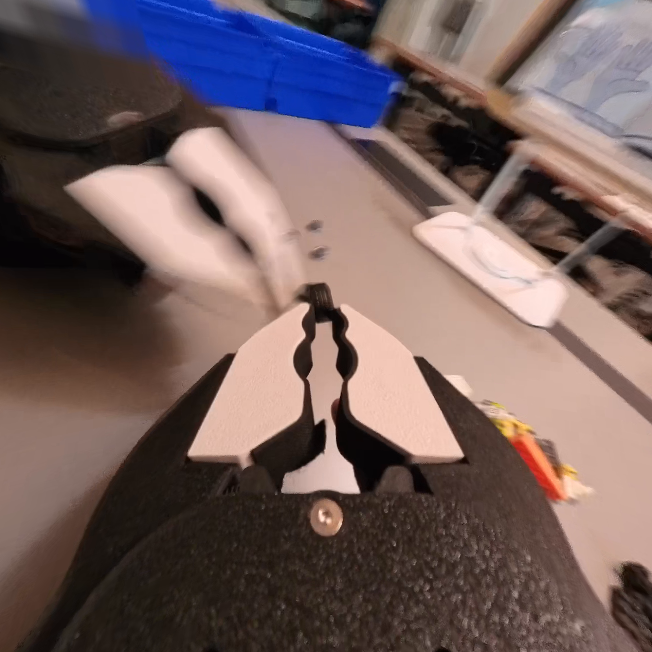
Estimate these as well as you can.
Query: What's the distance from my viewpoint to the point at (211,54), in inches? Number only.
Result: 17
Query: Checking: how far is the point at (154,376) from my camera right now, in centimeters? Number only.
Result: 19
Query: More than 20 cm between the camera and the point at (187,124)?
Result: No.
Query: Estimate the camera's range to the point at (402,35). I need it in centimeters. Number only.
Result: 406
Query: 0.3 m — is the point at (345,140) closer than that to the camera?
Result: No.
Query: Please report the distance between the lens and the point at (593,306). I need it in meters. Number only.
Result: 0.45
